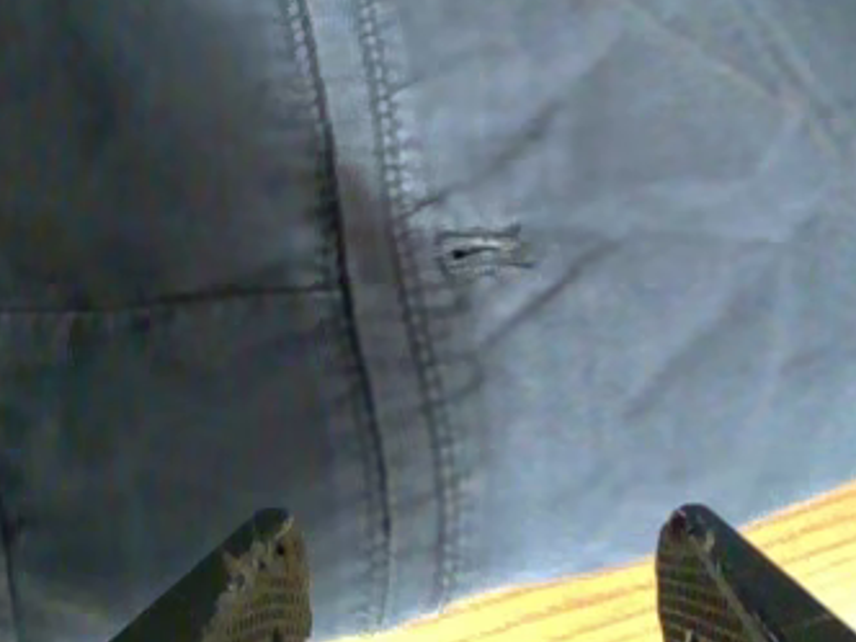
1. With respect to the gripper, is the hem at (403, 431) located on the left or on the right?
Pretty sure it's left.
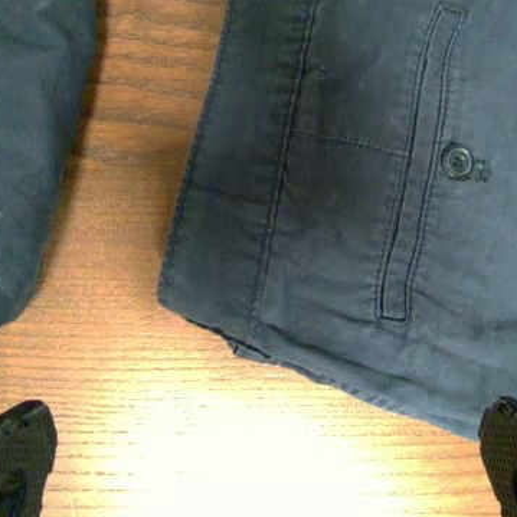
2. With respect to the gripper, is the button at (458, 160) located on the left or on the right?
Pretty sure it's right.
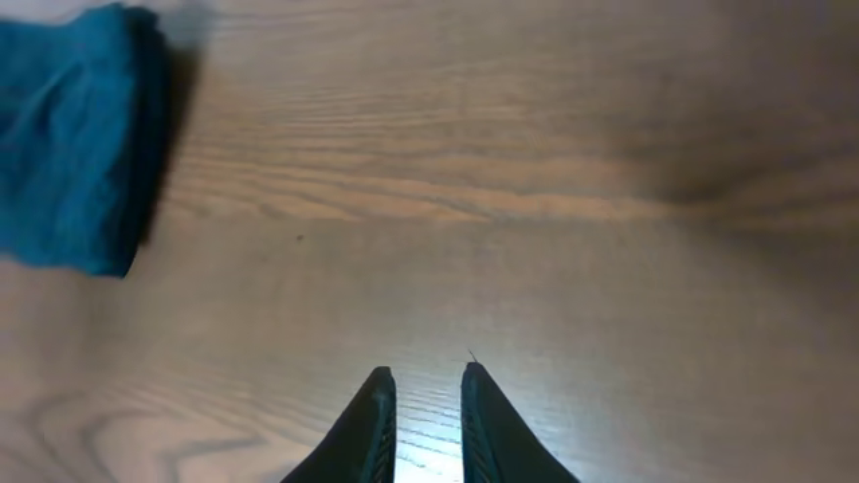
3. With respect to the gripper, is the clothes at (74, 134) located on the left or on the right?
Pretty sure it's left.
